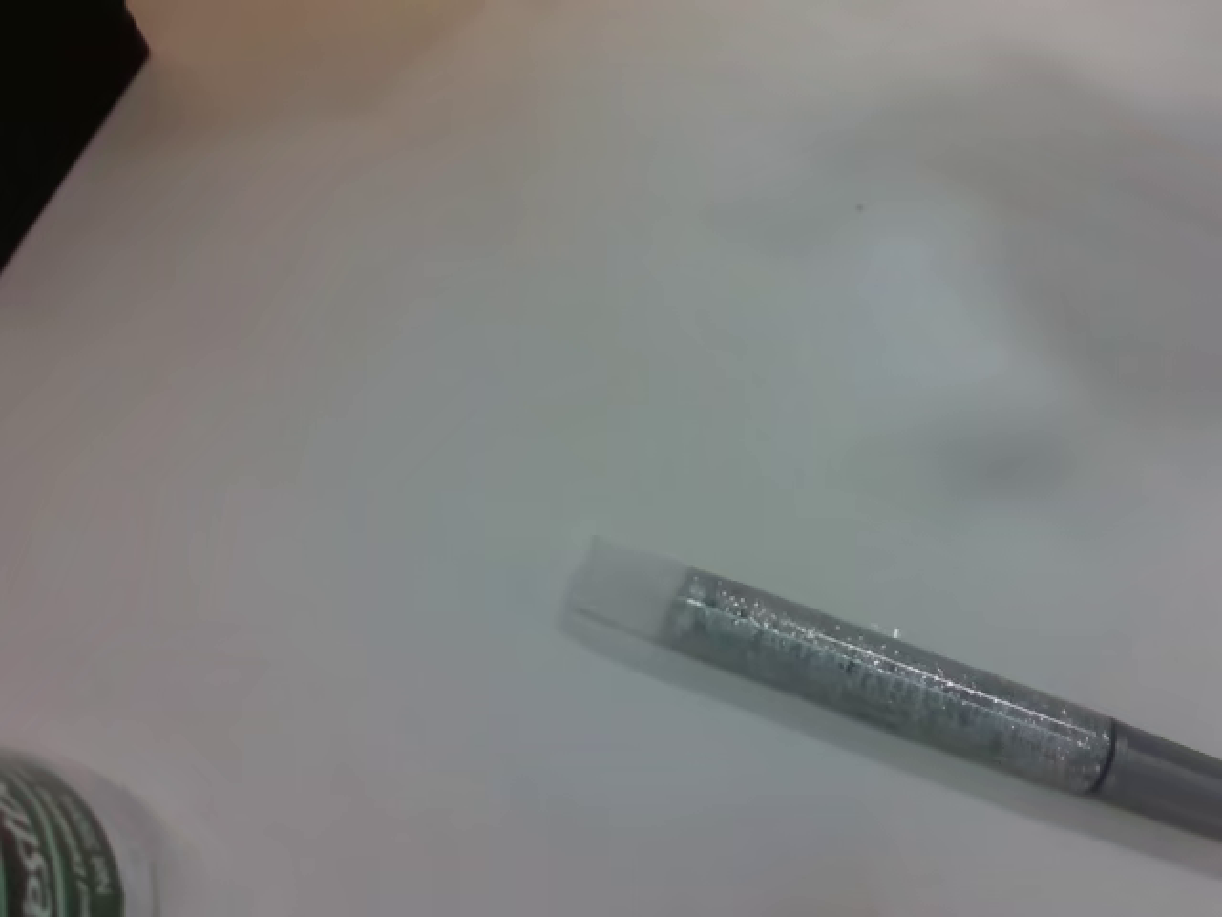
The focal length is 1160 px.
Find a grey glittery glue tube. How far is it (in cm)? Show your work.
Location: (957, 707)
Endpoints: (890, 730), (919, 651)
Apparent size = √((919 - 890)² + (730 - 651)²) = 84 px
True size ≈ 1.5 cm
Distance from the camera = focal length · true size / apparent size = 1160 · 1.5 / 84 = 20.7 cm
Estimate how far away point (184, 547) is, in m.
0.23
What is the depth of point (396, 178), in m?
0.26
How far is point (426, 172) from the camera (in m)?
0.26
